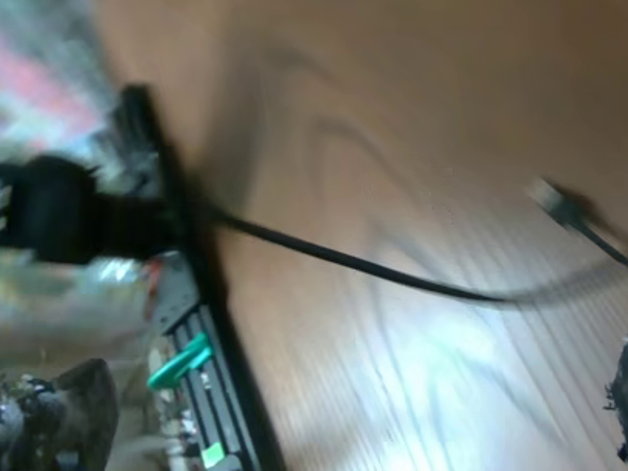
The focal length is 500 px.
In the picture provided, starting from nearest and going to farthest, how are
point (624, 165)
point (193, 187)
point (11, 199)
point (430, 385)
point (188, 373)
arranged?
point (624, 165)
point (430, 385)
point (11, 199)
point (188, 373)
point (193, 187)

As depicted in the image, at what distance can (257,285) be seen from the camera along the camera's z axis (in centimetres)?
43.6

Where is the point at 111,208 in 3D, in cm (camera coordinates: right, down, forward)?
(-17.8, -2.4, 45.4)

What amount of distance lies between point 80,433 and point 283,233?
337mm

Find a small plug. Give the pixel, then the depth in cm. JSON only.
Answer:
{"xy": [556, 197], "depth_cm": 28.2}

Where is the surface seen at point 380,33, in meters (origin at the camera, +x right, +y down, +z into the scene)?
(0.053, -0.158, 0.382)

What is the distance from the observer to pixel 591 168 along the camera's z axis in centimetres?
27.1

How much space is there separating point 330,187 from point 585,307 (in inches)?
8.04

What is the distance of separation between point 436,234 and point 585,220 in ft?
0.306

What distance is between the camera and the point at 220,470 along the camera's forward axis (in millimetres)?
418

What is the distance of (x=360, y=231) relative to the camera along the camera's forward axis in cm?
37.1

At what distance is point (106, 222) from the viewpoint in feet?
1.465

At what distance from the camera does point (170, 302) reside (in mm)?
475

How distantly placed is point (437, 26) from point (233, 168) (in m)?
0.225

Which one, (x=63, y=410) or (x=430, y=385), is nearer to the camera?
(x=63, y=410)

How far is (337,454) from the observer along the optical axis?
1.182ft

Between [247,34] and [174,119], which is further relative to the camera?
[174,119]

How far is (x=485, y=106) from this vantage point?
0.318 m
